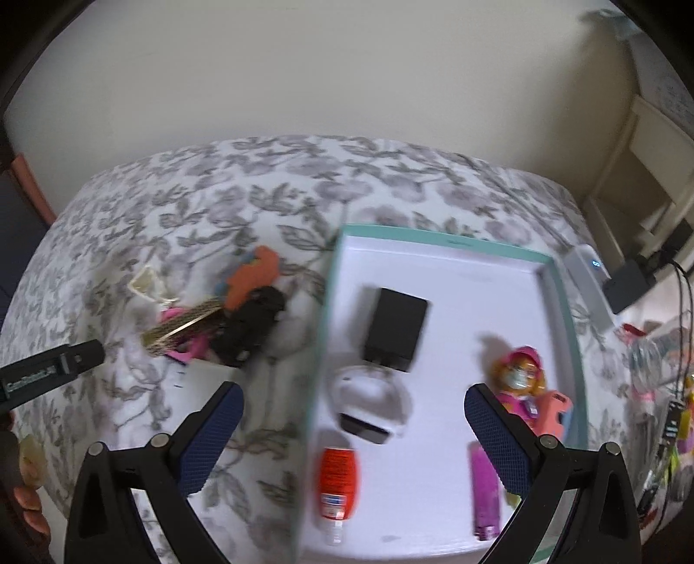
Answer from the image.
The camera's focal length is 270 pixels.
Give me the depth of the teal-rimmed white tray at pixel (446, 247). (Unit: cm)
Around 24.8 cm.
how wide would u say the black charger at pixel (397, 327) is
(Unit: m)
Around 0.037 m.
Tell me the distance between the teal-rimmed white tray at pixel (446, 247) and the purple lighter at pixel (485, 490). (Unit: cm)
Around 22.1 cm.
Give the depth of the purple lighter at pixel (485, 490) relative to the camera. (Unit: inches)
Around 5.8 in.
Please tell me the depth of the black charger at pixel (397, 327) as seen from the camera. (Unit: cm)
Around 18.8 cm.
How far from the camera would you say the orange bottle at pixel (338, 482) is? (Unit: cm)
Around 14.6 cm.
